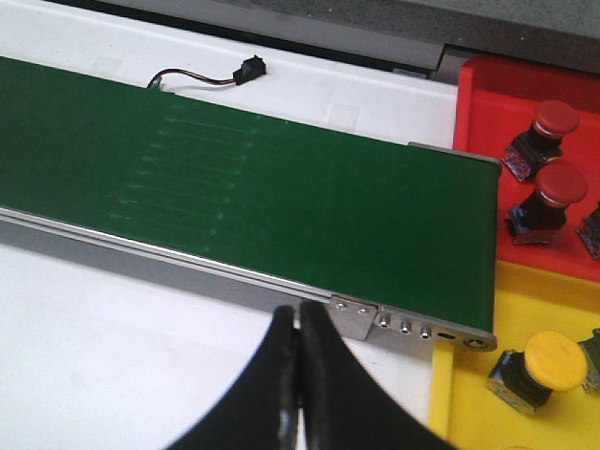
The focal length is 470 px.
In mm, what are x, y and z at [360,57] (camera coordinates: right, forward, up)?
(73, 561, 200)

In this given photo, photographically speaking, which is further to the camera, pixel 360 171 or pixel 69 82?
pixel 69 82

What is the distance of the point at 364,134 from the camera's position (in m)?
0.500

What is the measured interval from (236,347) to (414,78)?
1.204ft

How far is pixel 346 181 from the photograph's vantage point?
377mm

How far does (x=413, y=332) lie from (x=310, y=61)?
35.9 cm

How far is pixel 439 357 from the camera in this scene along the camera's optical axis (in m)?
0.347

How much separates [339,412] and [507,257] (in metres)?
0.360

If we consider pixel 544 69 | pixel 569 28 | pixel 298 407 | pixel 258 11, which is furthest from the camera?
pixel 258 11

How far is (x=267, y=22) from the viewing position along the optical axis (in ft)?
1.807

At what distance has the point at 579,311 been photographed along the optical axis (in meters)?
0.399

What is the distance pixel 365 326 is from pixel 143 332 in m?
0.176

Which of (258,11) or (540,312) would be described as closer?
(540,312)

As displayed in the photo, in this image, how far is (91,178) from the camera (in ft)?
1.211

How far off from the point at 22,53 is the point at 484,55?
526 mm

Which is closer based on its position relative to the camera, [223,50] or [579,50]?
[579,50]

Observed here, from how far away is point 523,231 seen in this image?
41.3 centimetres

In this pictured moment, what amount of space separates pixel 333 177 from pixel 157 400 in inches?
8.50

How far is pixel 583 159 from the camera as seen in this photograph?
489 millimetres

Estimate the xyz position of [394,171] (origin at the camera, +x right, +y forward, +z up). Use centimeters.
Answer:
(7.7, 38.4, 4.4)

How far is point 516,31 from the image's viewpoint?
463mm

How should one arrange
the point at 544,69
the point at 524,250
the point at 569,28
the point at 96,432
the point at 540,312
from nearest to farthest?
the point at 96,432 → the point at 540,312 → the point at 524,250 → the point at 569,28 → the point at 544,69

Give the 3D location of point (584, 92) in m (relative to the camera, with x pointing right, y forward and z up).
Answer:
(0.302, 0.505, 0.141)
